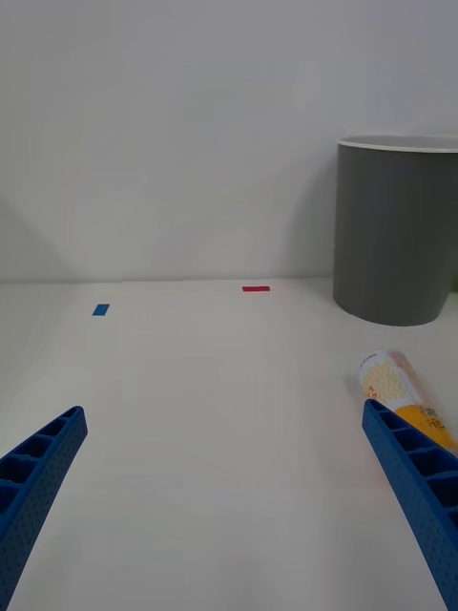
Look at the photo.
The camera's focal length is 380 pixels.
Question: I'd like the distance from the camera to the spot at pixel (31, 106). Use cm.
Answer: 52.1

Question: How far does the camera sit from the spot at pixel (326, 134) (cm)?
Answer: 55.6

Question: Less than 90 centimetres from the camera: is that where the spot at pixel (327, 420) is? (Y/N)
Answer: Y.

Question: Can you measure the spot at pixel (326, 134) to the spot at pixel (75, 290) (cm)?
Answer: 47.2

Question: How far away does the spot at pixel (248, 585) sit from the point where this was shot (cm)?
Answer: 23.9

